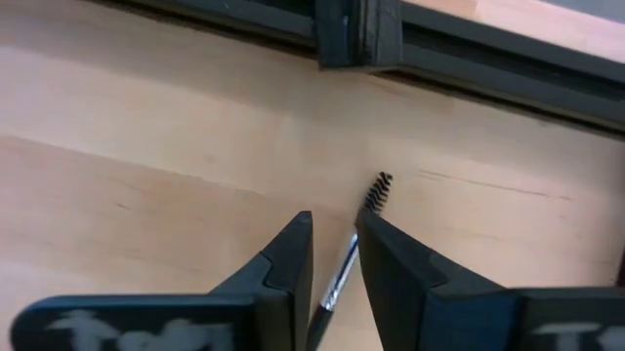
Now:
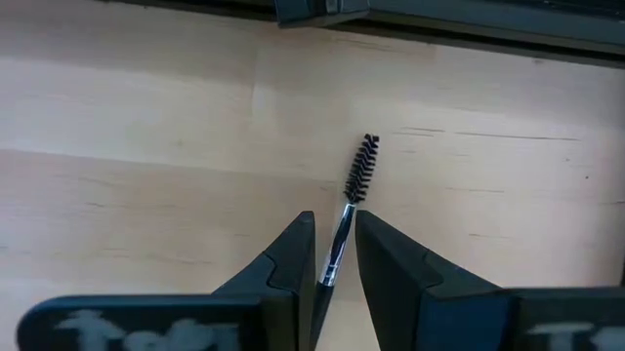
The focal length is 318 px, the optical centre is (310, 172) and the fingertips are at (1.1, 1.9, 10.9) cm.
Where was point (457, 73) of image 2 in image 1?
[469, 126]
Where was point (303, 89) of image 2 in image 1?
[328, 123]
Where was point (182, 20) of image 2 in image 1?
[227, 48]
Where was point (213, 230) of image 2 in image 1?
[225, 243]
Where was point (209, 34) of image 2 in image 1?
[250, 63]
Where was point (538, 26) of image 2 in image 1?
[546, 96]
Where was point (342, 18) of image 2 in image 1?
[376, 68]
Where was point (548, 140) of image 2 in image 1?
[545, 197]
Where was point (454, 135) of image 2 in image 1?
[460, 181]
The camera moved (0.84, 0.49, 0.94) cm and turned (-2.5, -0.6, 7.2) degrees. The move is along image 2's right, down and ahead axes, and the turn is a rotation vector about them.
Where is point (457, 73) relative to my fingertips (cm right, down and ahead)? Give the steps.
Same point in image 1: (469, 126)
Lens distortion: small
Without the rotation = (469, 126) rotated by (2.5, 0.6, -7.2) degrees = (467, 91)
Shift in y = 91 - 73 = 18 px
Pixels from centre = 91 - 172 = -81 px
Depth = (focal length * move down - pixels from centre * move ahead) / shift = (318 * 0.49 - (-81) * 0.94) / 18 = (155.82 - (-76.14)) / 18 = 231.96 / 18 = 12.9 cm
Right of the camera = (x - centre x) * depth / focal length = (457 - 310) * 12.9 / 318 = 6.0 cm
Down from the camera = (y - centre y) * depth / focal length = (73 - 172) * 12.9 / 318 = -4.0 cm
Offset = (right, down, depth) - fingertips = (6.0, -4.0, 12.9) - (1.1, 1.9, 10.9) = (4.9, -5.9, 2.0) cm
Between the fingers? no
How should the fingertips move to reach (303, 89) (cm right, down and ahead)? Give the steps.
Same point in image 1: (328, 123)
Lens distortion: small
Without the rotation = (328, 123) rotated by (2.5, 0.6, -7.2) degrees = (324, 107)
Shift in x = 324 - 303 = 21 px
Pixels from centre = 324 - 310 = 14 px
Depth = (focal length * move right - pixels from centre * move ahead) / shift = (318 * 0.84 - 14 * 0.94) / 21 = (267.12 - 13.16) / 21 = 253.96 / 21 = 12.1 cm
Right of the camera = (x - centre x) * depth / focal length = (303 - 310) * 12.1 / 318 = -0.3 cm
Down from the camera = (y - centre y) * depth / focal length = (89 - 172) * 12.1 / 318 = -3.2 cm
Offset = (right, down, depth) - fingertips = (-0.3, -3.2, 12.1) - (1.1, 1.9, 10.9) = (-1.4, -5.1, 1.2) cm
Between the fingers? no
